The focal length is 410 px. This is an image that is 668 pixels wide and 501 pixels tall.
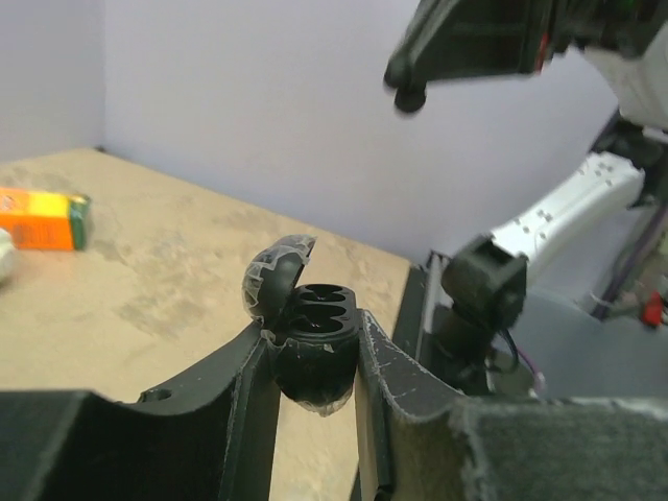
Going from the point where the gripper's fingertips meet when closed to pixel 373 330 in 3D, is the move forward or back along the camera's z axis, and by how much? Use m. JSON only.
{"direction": "back", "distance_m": 0.030}

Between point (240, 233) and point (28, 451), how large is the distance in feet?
2.140

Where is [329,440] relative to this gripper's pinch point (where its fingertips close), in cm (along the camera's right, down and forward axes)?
(-0.2, 14.4, 21.7)

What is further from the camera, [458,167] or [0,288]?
[458,167]

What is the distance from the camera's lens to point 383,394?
0.247 feet

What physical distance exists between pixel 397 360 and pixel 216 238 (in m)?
0.577

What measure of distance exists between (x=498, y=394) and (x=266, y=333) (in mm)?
429

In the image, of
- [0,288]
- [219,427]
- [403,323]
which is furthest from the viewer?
[403,323]

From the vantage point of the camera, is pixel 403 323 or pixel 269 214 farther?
pixel 269 214

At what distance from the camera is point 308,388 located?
110 mm

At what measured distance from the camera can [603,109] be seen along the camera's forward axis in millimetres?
606

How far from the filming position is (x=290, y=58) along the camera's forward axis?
0.701 m

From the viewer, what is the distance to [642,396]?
530 mm

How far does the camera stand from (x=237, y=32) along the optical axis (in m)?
0.709

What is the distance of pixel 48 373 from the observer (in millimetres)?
351

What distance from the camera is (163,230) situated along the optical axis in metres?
0.614

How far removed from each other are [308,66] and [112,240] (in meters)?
0.425

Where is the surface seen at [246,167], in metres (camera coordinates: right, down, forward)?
(-0.185, -0.170, 0.803)

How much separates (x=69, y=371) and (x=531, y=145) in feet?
2.248

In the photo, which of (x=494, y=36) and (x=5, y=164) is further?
(x=5, y=164)

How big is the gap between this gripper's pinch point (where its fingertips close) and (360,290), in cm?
46.1

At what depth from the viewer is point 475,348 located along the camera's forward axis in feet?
1.555

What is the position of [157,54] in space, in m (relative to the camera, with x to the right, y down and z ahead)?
(-0.350, -0.379, 0.768)

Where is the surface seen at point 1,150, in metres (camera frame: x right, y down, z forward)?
(-0.565, -0.171, 0.671)

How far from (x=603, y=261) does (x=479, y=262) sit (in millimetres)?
394

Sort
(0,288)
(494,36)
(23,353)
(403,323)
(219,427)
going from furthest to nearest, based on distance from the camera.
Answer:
(403,323)
(0,288)
(23,353)
(494,36)
(219,427)

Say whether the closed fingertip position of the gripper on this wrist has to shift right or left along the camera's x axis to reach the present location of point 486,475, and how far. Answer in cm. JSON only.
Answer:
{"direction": "right", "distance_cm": 1.9}
